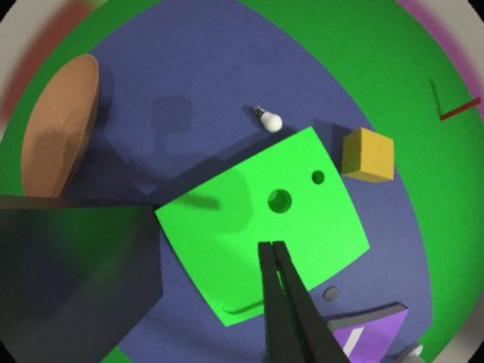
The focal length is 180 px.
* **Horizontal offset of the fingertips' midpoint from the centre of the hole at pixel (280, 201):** 1.3 inches
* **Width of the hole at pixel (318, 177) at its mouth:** 0.6 inches
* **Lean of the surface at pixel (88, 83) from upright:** 50°
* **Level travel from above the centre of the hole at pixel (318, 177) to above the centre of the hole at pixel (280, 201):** 1.7 inches
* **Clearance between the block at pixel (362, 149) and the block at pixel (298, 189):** 0.7 inches
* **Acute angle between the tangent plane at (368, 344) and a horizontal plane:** 0°
